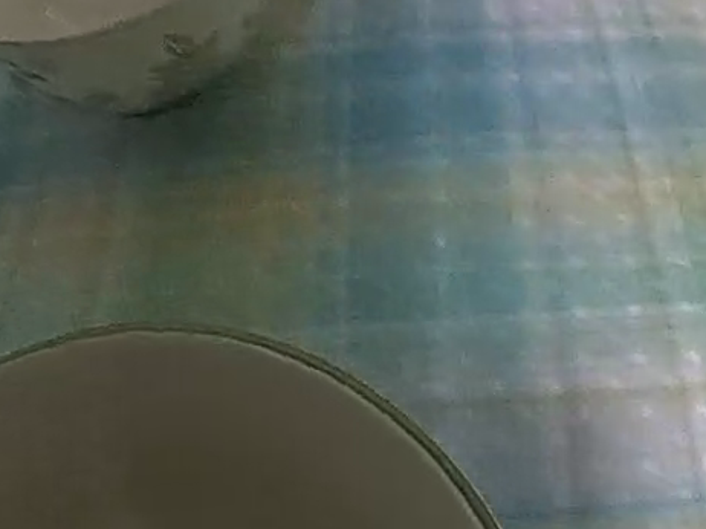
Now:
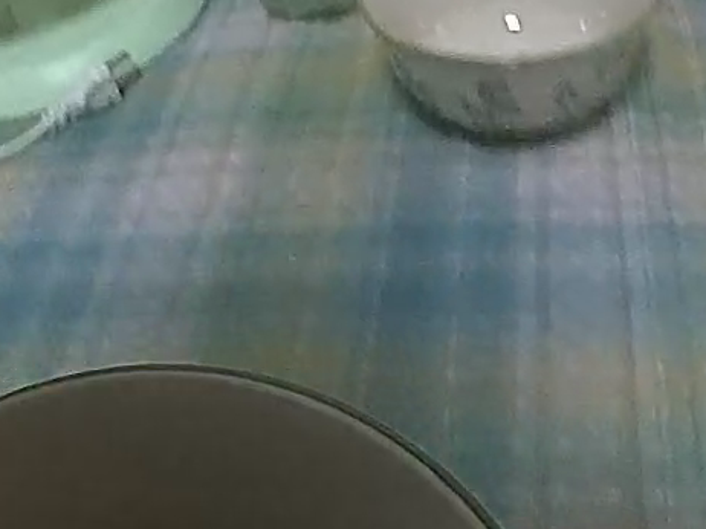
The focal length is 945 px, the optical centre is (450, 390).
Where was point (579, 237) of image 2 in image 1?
[559, 54]
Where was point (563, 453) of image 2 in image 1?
[575, 271]
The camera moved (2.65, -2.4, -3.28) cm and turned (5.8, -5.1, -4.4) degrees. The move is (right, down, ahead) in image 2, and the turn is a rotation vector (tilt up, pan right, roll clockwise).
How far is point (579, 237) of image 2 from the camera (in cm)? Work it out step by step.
Match in image 1: (559, 54)
Lens distortion: too large to triangulate
Depth by eye ≈ 36.6 cm
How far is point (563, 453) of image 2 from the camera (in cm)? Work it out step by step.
Match in image 1: (575, 271)
Lens distortion: small
With the camera's turn undone = (575, 271) rotated by (-5.8, 5.1, 4.4) degrees = (666, 379)
Shift in x = 666 - 563 = 103 px
Pixels from centre = 666 - 450 = 216 px
Depth = (focal length * move right - pixels from centre * move ahead) / shift = (945 * 2.65 - 216 * (-3.28)) / 103 = (2504.25 - (-708.48)) / 103 = 3212.73 / 103 = 31.2 cm
